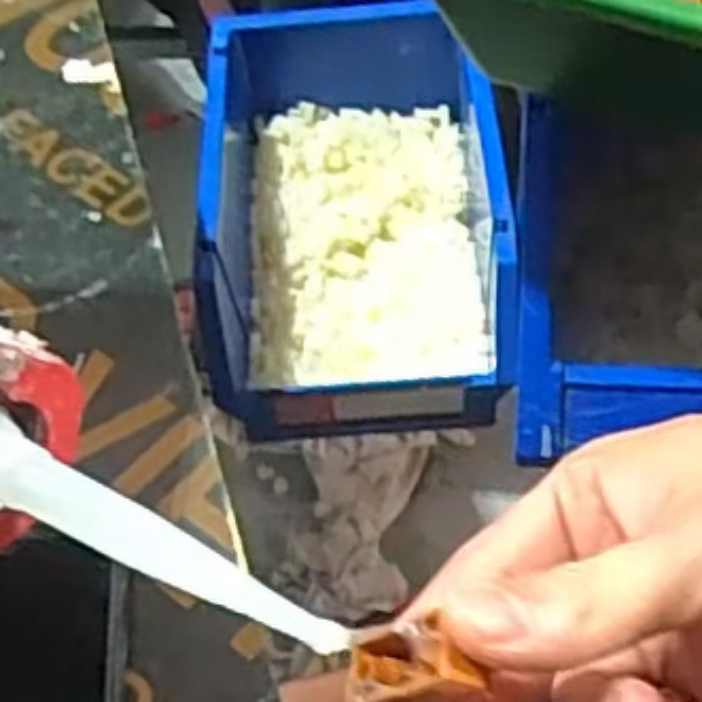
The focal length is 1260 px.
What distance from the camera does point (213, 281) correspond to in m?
0.600

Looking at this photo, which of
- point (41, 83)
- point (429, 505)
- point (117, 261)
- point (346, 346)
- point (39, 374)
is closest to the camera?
point (39, 374)

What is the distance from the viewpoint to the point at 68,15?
1.999ft

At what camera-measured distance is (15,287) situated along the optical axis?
508mm

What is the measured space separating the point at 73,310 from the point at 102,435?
6.0 cm

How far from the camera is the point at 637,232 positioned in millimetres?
632

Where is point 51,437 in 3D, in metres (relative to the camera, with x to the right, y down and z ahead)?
(-0.078, 0.023, 0.334)

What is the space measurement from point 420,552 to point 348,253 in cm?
55.3

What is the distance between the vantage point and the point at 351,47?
724mm

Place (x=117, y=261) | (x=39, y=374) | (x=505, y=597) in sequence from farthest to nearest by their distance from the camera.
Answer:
(x=117, y=261), (x=39, y=374), (x=505, y=597)

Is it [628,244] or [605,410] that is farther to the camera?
[628,244]

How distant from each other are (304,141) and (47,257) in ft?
0.819

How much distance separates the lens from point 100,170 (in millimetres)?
544

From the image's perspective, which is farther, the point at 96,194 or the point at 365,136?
the point at 365,136

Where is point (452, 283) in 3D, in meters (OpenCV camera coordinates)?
(0.056, -0.037, 0.687)

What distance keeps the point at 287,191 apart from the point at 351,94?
0.255 feet

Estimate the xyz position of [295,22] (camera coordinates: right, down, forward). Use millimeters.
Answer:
(-31, -185, 708)

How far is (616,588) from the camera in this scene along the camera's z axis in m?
0.255

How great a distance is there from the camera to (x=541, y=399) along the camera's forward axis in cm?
54.7

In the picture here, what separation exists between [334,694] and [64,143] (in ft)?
0.859

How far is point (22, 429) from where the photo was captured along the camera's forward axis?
33.0 centimetres

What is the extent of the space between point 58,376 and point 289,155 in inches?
16.45

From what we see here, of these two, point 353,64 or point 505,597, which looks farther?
point 353,64
